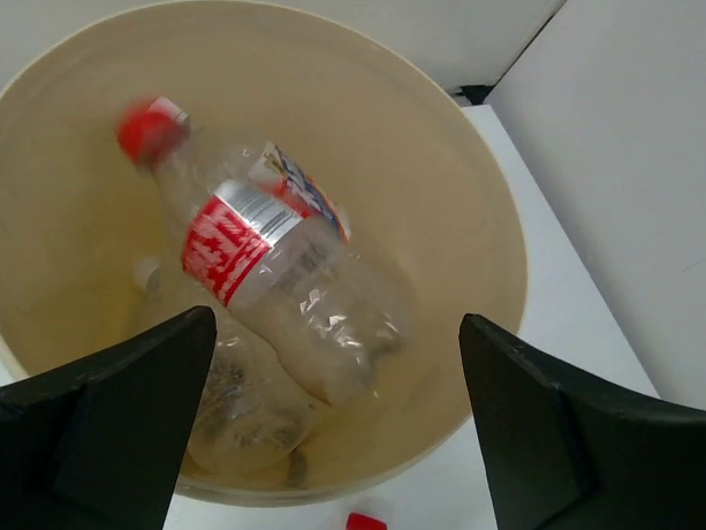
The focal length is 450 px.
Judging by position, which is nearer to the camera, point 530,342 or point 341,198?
point 341,198

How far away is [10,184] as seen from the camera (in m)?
0.173

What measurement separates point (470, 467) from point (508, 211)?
0.295 metres

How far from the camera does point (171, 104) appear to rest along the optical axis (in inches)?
9.51

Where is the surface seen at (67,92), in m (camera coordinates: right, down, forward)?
(-0.122, -0.074, 0.193)

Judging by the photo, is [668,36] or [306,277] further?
[668,36]

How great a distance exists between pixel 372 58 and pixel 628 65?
422mm

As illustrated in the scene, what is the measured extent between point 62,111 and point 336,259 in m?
0.148

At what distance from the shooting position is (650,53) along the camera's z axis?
0.494m

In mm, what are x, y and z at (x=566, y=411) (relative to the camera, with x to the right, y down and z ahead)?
(36, 25, 76)

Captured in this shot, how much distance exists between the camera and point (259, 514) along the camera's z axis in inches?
13.91

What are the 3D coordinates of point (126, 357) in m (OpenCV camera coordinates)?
(-0.050, 0.020, 0.098)

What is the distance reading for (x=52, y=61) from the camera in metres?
0.180

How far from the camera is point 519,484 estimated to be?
0.095 m

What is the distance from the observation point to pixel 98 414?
0.083m

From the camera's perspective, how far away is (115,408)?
0.293 feet

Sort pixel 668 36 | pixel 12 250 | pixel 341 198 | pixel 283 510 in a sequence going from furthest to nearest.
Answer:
pixel 668 36 > pixel 283 510 > pixel 341 198 > pixel 12 250

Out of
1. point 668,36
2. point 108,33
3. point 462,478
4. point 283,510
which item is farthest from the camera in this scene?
point 668,36

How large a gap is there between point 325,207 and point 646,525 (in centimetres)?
22.7

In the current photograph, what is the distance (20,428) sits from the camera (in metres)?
0.064

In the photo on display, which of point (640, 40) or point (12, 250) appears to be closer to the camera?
point (12, 250)

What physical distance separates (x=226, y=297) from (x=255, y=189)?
0.060 meters

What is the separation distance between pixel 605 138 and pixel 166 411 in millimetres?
605
